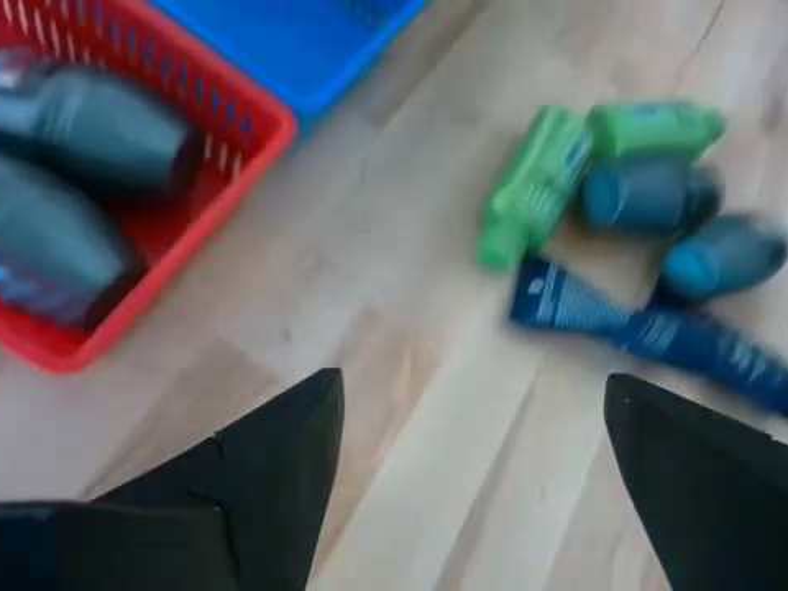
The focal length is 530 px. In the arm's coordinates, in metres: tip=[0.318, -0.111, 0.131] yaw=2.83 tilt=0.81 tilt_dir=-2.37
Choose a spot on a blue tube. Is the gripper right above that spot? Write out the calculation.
Blue tube: pixel (691, 343)
Spot straight below the gripper: (319, 442)
Gap right in the image: about 0.172 m
Gap up in the image: about 0.049 m
Image right, in the arm's axes = (cos(yaw), sin(yaw)) = (cos(2.83), sin(2.83)) = (-0.952, 0.307)
Image up, in the arm's axes = (-sin(yaw), cos(yaw)) = (-0.307, -0.952)
Move = gap right * image right + gap up * image up = 0.172 * (-0.952, 0.307) + 0.049 * (-0.307, -0.952) = (-0.179, 0.006) m
Goal = tip + move = (0.318, -0.111) + (-0.179, 0.006) = (0.139, -0.105) m
Length of the move = sqrt((-0.179)^2 + 0.006^2) = 0.179 m
Lined up (within 0.02 m)? 0.179 >= 0.02, so no
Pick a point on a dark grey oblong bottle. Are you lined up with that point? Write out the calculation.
Dark grey oblong bottle: pixel (2, 220)
Spot straight below the gripper: (319, 442)
Gap right in the image: about -0.111 m
Gap up in the image: about 0.058 m
Image right, in the arm's axes = (cos(yaw), sin(yaw)) = (cos(2.83), sin(2.83)) = (-0.952, 0.307)
Image up, in the arm's axes = (-sin(yaw), cos(yaw)) = (-0.307, -0.952)
Move = gap right * image right + gap up * image up = -0.111 * (-0.952, 0.307) + 0.058 * (-0.307, -0.952) = (0.088, -0.089) m
Goal = tip + move = (0.318, -0.111) + (0.088, -0.089) = (0.406, -0.200) m
Length of the move = sqrt(0.088^2 + (-0.089)^2) = 0.125 m
Lined up (within 0.02 m)? 0.125 >= 0.02, so no
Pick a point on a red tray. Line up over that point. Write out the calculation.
Red tray: pixel (112, 33)
Spot straight below the gripper: (319, 442)
Gap right in the image: about -0.096 m
Gap up in the image: about 0.138 m
Image right, in the arm's axes = (cos(yaw), sin(yaw)) = (cos(2.83), sin(2.83)) = (-0.952, 0.307)
Image up, in the arm's axes = (-sin(yaw), cos(yaw)) = (-0.307, -0.952)
Move = gap right * image right + gap up * image up = -0.096 * (-0.952, 0.307) + 0.138 * (-0.307, -0.952) = (0.049, -0.161) m
Goal = tip + move = (0.318, -0.111) + (0.049, -0.161) = (0.367, -0.272) m
Length of the move = sqrt(0.049^2 + (-0.161)^2) = 0.168 m
Lined up to begin with (within 0.02 m)? 0.168 >= 0.02, so no
